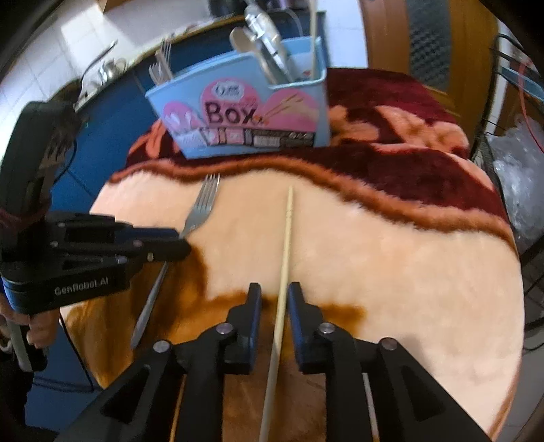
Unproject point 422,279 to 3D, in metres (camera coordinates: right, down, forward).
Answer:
(0.094, 0.027, 0.105)

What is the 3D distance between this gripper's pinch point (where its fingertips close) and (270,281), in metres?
0.009

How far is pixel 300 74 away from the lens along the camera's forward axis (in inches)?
6.65

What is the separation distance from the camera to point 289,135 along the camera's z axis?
0.185 m

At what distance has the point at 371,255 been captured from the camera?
0.400 feet

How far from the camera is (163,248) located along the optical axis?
0.138 m

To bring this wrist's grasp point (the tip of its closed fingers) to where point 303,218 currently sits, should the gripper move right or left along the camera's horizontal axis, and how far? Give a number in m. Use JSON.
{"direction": "right", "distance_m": 0.021}

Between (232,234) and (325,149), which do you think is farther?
(325,149)

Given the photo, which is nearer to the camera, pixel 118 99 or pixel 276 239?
pixel 276 239

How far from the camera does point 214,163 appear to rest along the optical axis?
212 mm

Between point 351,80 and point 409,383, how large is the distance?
0.407 m

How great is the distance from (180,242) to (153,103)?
0.169m

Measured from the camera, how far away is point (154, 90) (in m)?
0.155

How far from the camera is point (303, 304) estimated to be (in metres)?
0.098

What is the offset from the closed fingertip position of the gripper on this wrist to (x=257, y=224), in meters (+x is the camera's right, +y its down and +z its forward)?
(-0.012, -0.045, 0.026)

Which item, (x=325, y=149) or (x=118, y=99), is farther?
(x=118, y=99)

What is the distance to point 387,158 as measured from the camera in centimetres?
15.6

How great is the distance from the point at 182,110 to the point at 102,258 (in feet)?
0.556

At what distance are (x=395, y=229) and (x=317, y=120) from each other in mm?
118

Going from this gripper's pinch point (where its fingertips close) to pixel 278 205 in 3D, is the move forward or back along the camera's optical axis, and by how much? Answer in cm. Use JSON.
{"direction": "forward", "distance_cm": 3.1}

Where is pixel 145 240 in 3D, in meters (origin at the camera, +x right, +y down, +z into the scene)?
(-0.089, 0.003, 0.127)

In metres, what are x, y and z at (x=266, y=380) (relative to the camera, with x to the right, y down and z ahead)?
(-0.004, 0.083, 0.099)

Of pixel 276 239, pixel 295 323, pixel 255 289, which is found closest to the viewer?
pixel 295 323

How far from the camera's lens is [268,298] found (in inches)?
4.96

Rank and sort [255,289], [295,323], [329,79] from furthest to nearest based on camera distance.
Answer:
[329,79] → [255,289] → [295,323]

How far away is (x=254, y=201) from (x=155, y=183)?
151 mm

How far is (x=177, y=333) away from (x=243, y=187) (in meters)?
0.131
